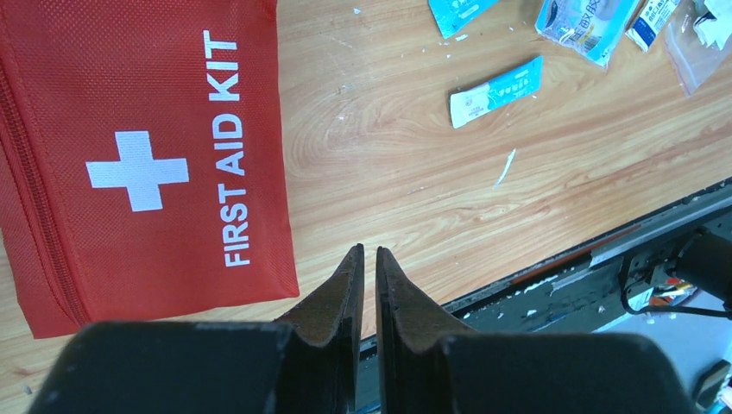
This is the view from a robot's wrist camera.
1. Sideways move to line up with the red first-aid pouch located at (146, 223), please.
Left by 10.1 centimeters
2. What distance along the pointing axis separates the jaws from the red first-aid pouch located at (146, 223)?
2.0 centimeters
